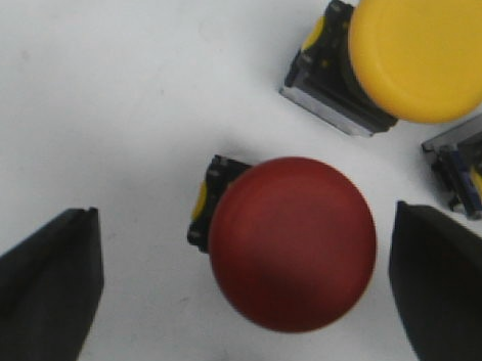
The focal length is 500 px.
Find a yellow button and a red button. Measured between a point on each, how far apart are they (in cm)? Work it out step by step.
Yellow button: at (426, 34), depth ≈ 11.8 cm
Red button: at (292, 234), depth ≈ 11.1 cm
Difference across the image ≈ 5.6 cm
Depth difference = 11.8 - 11.1 = 0.7 cm
Straight-line distance = sqrt(difference across the image^2 + depth difference^2) = sqrt(5.6^2 + 0.7^2) = 5.6 cm
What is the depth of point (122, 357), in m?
0.176
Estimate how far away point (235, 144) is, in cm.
18.6
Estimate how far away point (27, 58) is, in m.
0.176
